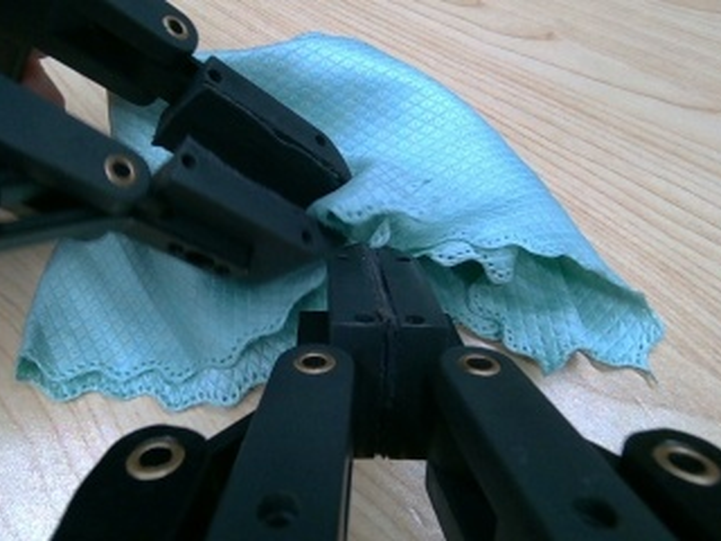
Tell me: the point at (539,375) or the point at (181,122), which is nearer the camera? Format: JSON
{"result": "point at (181,122)"}

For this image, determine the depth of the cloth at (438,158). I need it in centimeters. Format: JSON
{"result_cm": 11.0}

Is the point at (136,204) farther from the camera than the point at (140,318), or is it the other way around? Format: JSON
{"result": "point at (140,318)"}

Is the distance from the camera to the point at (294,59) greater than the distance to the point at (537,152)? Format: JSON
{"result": false}

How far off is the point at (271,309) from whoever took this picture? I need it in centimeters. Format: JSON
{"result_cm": 10.1}

